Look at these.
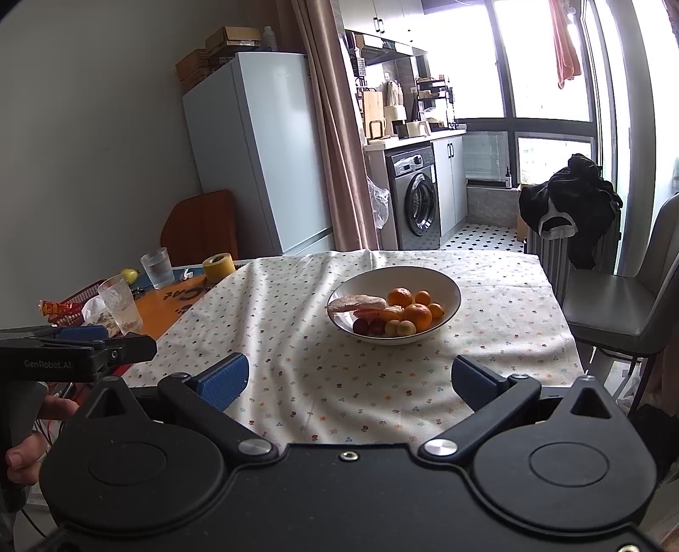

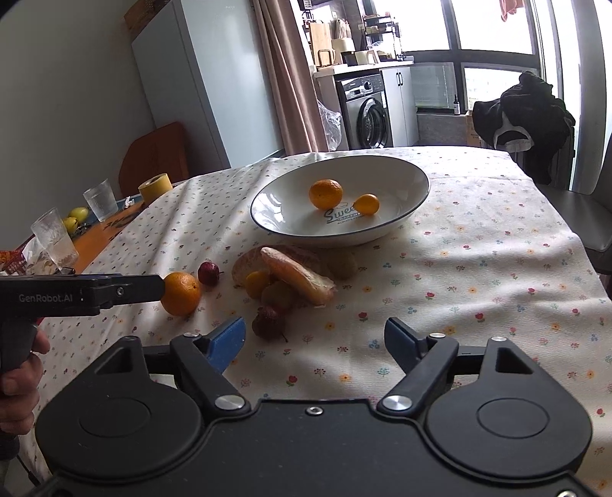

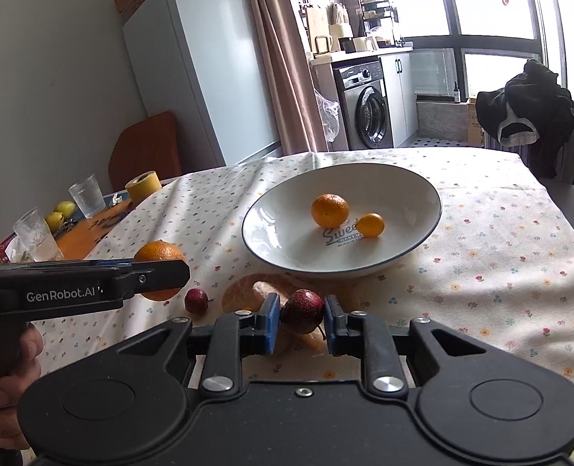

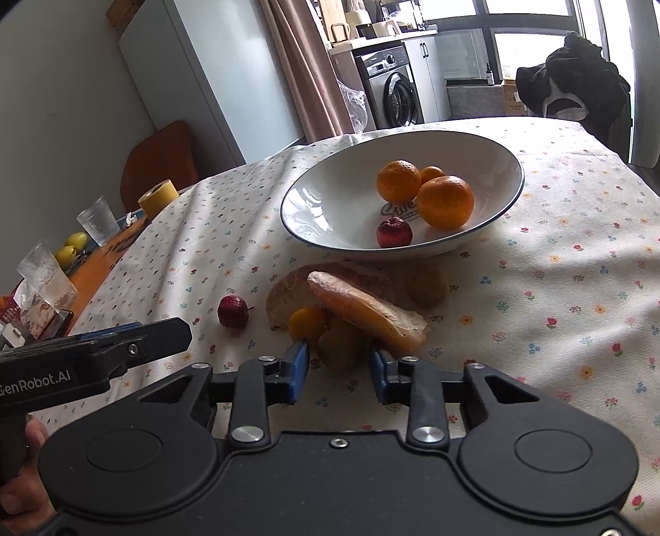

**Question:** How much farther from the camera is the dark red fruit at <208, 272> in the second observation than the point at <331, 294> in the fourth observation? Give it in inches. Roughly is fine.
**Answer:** 4 in

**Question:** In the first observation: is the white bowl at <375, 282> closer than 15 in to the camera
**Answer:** nope

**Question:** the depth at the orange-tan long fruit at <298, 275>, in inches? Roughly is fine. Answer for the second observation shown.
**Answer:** 8 in

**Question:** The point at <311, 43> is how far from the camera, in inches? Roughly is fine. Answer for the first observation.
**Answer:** 45 in

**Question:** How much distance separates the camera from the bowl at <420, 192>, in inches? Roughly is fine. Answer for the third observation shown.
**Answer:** 11 in

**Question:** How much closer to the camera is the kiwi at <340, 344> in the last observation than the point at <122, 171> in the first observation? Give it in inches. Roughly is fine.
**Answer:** 37 in

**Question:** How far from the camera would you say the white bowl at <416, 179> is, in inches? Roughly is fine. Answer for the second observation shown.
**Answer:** 12 in

